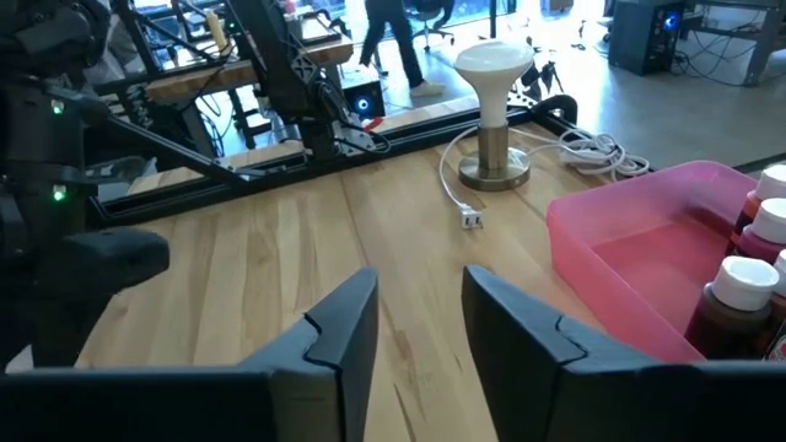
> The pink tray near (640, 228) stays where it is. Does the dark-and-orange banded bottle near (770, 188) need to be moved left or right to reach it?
left
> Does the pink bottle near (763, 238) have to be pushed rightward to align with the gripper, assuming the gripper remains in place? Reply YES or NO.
NO
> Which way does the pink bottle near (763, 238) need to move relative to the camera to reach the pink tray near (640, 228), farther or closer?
farther
